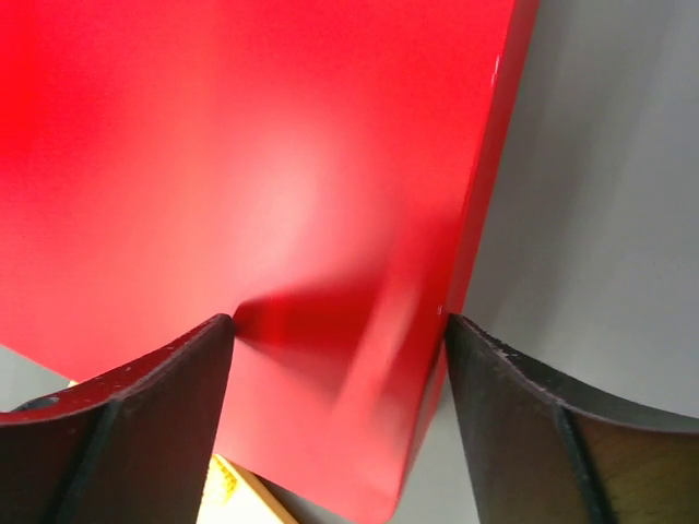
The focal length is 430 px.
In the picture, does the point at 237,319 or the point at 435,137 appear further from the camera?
the point at 237,319

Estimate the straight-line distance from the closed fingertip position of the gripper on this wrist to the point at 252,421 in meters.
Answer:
0.048

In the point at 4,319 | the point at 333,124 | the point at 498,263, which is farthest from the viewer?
the point at 4,319

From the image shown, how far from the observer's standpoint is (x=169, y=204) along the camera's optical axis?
148 mm

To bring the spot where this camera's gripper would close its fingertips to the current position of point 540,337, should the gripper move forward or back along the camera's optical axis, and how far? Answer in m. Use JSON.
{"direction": "forward", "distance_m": 0.020}

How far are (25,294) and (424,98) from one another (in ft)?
0.629

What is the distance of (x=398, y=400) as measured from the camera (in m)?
0.130

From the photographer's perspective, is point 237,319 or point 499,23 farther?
point 237,319

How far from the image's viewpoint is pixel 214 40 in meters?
0.128

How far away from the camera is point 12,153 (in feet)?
0.570

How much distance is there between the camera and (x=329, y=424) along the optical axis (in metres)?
0.141

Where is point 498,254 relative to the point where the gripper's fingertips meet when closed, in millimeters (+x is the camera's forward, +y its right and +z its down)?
(20, 63, -24)

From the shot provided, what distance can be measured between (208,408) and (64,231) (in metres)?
0.109

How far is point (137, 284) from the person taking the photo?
0.531 feet

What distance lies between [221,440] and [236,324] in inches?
1.96

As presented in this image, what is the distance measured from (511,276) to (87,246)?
168mm

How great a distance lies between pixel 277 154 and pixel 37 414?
0.088 m

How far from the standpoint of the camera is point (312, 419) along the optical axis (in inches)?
5.64

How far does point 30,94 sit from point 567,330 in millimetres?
227

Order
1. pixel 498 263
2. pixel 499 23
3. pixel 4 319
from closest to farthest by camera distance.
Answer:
pixel 499 23 → pixel 498 263 → pixel 4 319

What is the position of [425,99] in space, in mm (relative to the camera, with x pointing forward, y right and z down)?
(109, 19, -42)

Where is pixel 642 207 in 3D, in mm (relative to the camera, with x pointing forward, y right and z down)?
(146, 101, -20)

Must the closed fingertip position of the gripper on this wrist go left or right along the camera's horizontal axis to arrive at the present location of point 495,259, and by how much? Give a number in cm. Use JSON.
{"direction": "right", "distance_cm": 6.2}

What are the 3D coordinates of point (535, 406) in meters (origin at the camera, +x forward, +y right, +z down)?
(0.077, 0.034, 0.026)

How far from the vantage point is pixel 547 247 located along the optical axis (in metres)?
0.161

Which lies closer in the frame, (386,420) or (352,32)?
(352,32)

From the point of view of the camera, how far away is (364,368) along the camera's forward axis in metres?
0.132
